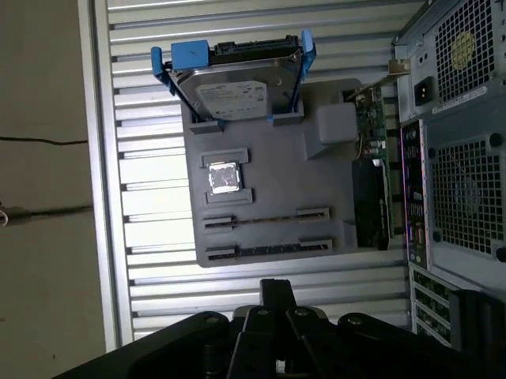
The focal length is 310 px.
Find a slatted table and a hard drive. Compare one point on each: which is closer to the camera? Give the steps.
Slatted table: pixel (151, 158), depth: about 38.3 cm
Hard drive: pixel (237, 88), depth: about 26.4 cm
Compare the depths: 26.4 < 38.3
Closer to the camera: hard drive
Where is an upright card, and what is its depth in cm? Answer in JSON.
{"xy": [372, 189], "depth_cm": 30.3}
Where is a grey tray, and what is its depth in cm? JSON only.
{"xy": [316, 197], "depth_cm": 37.1}
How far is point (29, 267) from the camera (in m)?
1.24
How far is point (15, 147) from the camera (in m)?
1.22
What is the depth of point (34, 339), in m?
1.25
